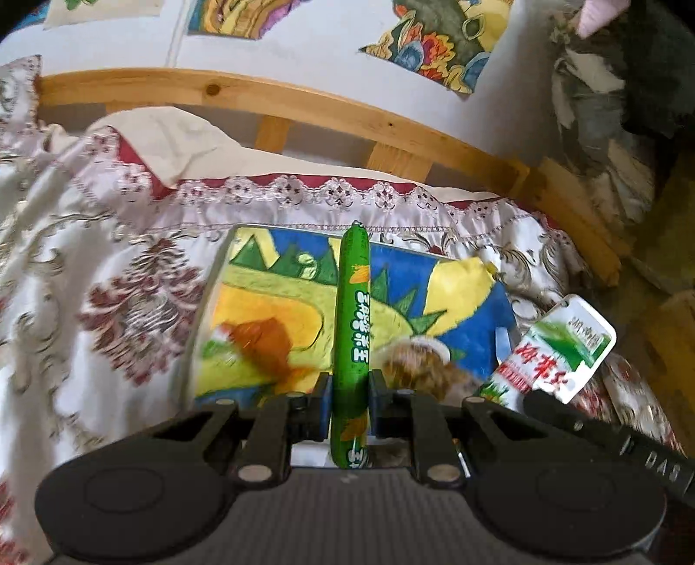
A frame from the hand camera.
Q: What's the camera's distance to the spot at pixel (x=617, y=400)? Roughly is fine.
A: Maybe 301 mm.
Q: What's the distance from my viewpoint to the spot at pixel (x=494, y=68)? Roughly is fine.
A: I'd say 465 mm.
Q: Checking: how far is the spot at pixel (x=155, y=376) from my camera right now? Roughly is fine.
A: Approximately 233 mm.
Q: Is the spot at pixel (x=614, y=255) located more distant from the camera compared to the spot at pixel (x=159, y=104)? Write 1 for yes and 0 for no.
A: 1
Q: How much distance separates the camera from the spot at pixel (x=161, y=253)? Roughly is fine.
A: 331 mm.
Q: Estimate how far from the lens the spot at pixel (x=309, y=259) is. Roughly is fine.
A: Roughly 393 mm from the viewpoint.
